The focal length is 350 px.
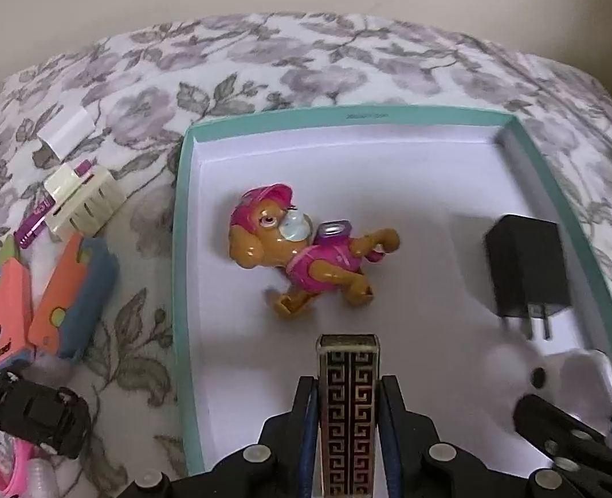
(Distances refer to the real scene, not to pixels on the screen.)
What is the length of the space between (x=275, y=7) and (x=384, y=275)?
1.183ft

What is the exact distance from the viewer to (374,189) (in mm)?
211

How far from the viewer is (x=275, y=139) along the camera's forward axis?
222mm

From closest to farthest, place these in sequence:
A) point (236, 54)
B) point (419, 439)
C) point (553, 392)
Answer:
point (419, 439)
point (553, 392)
point (236, 54)

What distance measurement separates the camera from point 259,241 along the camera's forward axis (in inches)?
6.20

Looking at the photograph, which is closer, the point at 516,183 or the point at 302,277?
the point at 302,277

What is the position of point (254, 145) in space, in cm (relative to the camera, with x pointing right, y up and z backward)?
(-3.4, 6.8, -22.2)

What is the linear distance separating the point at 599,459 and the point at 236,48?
390mm

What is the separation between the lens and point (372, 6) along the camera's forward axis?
0.342 meters

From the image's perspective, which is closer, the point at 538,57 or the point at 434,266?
the point at 434,266

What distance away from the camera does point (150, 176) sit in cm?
22.3

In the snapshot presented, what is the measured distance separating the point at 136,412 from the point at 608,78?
0.704 meters

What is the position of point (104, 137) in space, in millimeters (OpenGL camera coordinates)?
(-167, 96, -248)

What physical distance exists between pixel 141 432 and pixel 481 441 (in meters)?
0.170

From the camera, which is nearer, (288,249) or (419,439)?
(419,439)

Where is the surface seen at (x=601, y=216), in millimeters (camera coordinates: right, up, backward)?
(239, 37, -214)

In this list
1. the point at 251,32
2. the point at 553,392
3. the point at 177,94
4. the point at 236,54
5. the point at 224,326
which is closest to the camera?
the point at 553,392

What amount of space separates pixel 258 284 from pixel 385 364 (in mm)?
76

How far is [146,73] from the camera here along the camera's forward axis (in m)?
0.293

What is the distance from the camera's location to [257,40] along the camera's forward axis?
1.026 ft

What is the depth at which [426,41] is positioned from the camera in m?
0.325

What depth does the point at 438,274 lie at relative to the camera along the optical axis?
0.598 ft

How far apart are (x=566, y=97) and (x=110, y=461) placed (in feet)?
1.715
